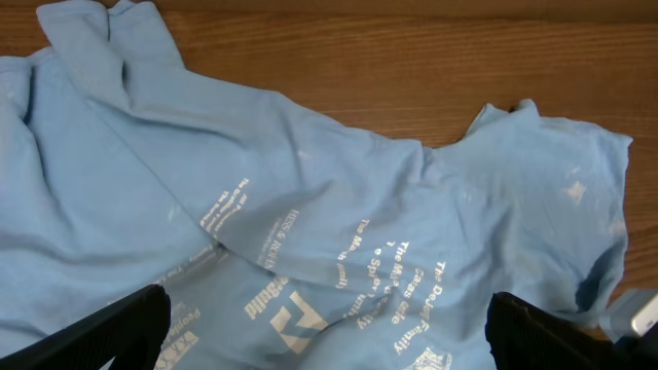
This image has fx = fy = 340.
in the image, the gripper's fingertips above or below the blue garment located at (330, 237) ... below
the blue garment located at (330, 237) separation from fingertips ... 21.2 cm
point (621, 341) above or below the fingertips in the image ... below
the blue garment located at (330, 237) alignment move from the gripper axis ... right by 0.1 cm, down by 10.6 cm
